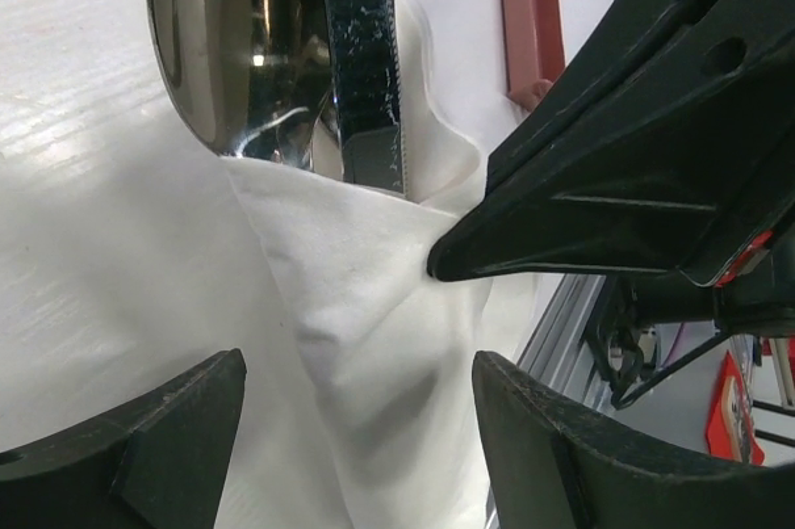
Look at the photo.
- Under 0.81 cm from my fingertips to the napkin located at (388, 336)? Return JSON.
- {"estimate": false}
